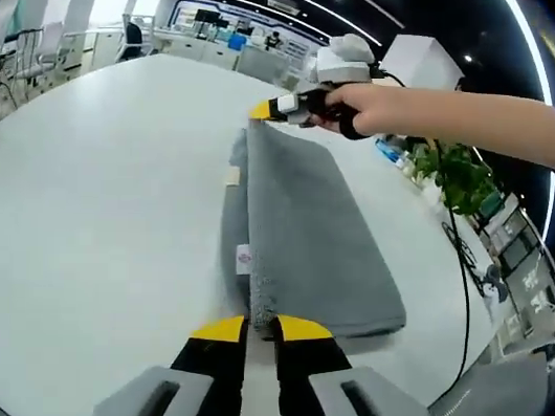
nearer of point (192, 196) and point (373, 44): point (192, 196)
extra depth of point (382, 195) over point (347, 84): 25.5 cm
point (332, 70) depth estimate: 22.1 cm
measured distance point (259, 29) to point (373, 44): 286.7 cm
